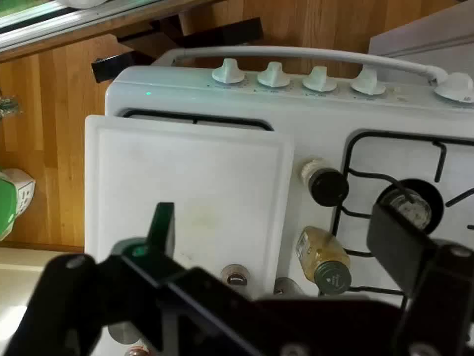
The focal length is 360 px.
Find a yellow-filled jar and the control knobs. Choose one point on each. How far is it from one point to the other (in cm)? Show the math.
Yellow-filled jar: at (322, 260), depth ≈ 45.3 cm
Control knobs: at (320, 80), depth ≈ 52.9 cm
Offset across the image ≈ 24.6 cm
Depth offset = 52.9 − 45.3 = 7.6 cm
Straight-line distance = √(offset across the image² + depth offset²) = √(24.6² + 7.6²) = 25.7 cm
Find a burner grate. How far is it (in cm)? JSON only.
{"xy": [435, 141], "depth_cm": 50.3}
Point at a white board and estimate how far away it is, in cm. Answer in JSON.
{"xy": [179, 172], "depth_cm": 50.0}
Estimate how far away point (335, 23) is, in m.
1.267
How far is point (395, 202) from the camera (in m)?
0.510
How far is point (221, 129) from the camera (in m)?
0.480
